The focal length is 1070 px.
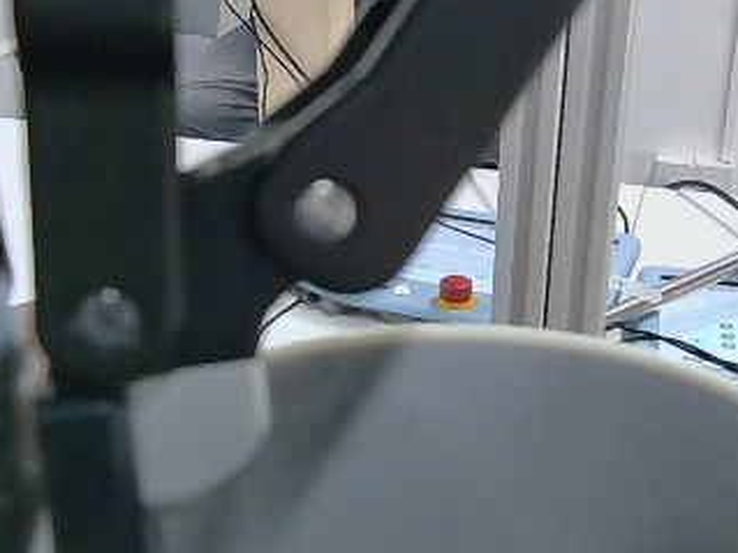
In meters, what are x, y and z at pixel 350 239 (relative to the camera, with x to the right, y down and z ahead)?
(-0.002, -0.003, 0.098)

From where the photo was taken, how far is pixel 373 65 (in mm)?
92

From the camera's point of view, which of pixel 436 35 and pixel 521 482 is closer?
pixel 436 35

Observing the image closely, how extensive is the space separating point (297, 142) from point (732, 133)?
98.54 inches

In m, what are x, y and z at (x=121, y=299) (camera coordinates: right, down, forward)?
(-0.022, 0.002, 0.093)

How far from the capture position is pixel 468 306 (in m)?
0.919

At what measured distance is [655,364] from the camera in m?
0.153

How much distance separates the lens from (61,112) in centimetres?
8.8

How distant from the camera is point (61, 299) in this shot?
0.092 m

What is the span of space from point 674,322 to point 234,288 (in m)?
0.847

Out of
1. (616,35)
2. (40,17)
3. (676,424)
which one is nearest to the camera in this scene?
(40,17)

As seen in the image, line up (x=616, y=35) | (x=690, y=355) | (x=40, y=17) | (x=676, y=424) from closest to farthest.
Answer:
(x=40, y=17), (x=676, y=424), (x=616, y=35), (x=690, y=355)

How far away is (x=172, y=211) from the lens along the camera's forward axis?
0.094 m

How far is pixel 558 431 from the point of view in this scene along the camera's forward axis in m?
0.162

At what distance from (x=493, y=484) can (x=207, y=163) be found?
0.286 ft

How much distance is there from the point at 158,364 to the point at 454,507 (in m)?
0.082

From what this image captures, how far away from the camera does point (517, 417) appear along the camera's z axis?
0.535 ft

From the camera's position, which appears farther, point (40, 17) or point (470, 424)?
point (470, 424)

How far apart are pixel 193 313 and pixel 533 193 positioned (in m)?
0.488

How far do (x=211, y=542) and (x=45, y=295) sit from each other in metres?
0.074

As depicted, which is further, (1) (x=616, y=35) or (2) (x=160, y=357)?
(1) (x=616, y=35)

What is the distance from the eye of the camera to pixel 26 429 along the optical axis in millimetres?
95

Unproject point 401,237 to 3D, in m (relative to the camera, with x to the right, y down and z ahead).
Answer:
(0.003, -0.004, 0.100)
